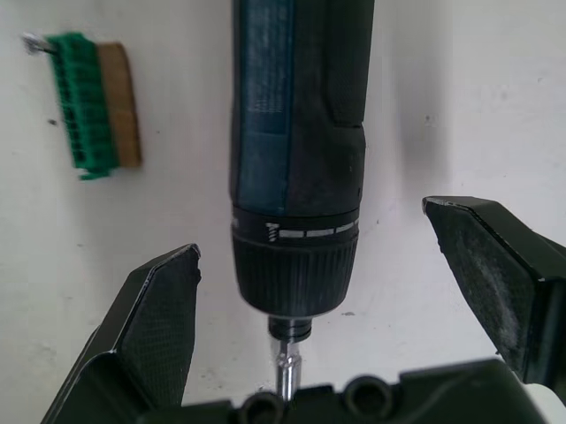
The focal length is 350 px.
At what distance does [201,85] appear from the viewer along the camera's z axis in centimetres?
11.5

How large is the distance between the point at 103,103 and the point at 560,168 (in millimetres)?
155

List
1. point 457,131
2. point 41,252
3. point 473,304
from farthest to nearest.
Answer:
point 41,252 > point 457,131 > point 473,304

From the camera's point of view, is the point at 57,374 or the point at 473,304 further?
the point at 57,374

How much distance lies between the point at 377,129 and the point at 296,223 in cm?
4.8

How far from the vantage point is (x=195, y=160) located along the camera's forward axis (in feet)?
0.408

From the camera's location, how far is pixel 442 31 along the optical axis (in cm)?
10.4

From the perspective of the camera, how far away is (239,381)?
0.492 feet

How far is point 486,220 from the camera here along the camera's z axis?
7.6 centimetres

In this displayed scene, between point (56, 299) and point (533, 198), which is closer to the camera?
point (533, 198)

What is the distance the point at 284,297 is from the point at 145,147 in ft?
0.251

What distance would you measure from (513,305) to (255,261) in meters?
0.061

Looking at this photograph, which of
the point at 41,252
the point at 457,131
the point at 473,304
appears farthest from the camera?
the point at 41,252

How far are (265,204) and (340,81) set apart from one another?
0.035 m

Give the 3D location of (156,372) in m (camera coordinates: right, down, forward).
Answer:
(-0.026, 0.033, 0.070)

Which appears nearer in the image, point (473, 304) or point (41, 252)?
point (473, 304)

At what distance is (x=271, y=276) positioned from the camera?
95mm

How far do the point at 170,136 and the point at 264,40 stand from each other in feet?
0.200

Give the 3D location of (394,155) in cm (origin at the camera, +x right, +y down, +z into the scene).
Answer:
(3.8, -1.9, 11.6)

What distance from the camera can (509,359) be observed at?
70mm

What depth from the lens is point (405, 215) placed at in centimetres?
11.8

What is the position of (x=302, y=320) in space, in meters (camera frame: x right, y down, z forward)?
(0.006, 0.033, 0.103)

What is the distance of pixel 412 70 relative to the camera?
10.9 cm
